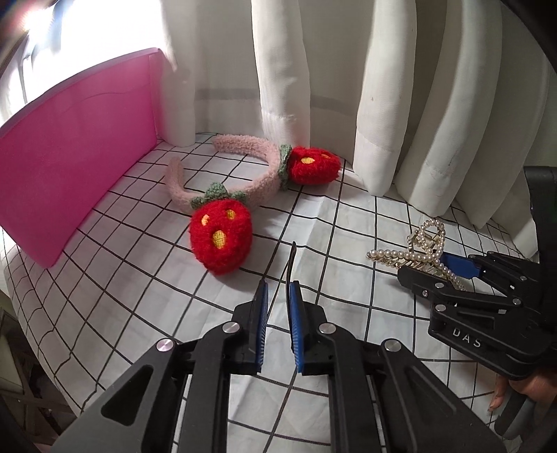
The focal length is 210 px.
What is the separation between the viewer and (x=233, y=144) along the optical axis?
0.285m

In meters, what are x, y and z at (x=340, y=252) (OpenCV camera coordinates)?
(0.058, 0.019, 0.194)

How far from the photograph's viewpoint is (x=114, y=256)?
176mm

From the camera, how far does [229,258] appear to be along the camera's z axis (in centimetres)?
15.3

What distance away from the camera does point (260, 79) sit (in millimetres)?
222

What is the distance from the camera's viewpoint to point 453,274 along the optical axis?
135 mm

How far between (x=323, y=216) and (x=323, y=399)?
0.171 meters

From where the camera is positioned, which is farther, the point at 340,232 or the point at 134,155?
the point at 134,155

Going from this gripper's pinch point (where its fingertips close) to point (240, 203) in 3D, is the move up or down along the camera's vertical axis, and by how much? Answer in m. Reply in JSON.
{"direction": "up", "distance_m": 0.061}

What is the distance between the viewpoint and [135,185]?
25.0cm

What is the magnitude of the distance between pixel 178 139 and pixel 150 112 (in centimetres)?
7.7

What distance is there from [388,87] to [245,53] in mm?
220

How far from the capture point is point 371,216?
0.228m

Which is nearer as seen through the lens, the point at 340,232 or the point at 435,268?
the point at 435,268

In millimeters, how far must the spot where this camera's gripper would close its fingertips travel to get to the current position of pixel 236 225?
62

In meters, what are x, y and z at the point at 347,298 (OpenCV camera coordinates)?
(0.057, 0.054, 0.165)

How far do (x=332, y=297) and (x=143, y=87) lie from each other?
38.6 centimetres

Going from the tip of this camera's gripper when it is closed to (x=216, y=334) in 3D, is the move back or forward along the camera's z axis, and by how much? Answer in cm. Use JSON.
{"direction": "back", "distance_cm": 5.8}

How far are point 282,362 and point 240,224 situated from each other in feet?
0.356

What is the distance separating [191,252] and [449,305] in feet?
0.678

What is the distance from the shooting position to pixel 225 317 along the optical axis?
149 mm

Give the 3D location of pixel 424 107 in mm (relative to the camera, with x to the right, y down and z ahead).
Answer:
(184, -159, 189)

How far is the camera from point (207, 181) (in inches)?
10.01

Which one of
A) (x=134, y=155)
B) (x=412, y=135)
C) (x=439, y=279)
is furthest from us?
(x=134, y=155)

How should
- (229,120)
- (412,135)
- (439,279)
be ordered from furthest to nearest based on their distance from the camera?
(229,120) > (412,135) > (439,279)

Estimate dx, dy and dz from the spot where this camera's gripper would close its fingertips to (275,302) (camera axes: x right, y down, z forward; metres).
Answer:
(-0.003, 0.020, 0.029)

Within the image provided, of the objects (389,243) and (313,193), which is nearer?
(389,243)
